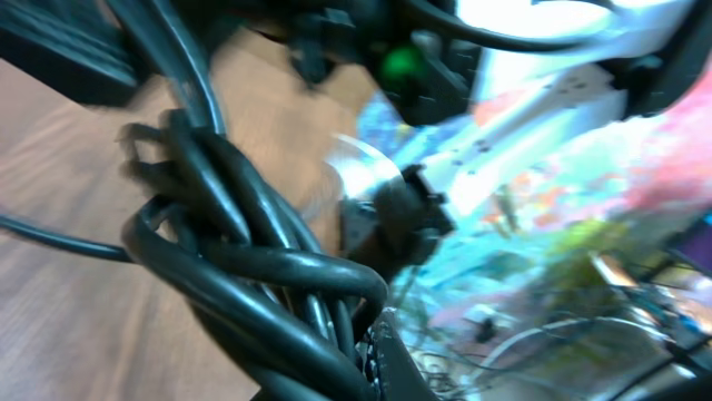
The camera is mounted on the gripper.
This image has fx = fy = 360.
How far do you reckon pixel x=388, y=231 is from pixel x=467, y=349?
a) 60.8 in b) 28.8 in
a
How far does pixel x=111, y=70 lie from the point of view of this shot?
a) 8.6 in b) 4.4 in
b
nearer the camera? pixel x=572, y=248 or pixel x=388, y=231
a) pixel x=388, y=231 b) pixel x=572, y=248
a
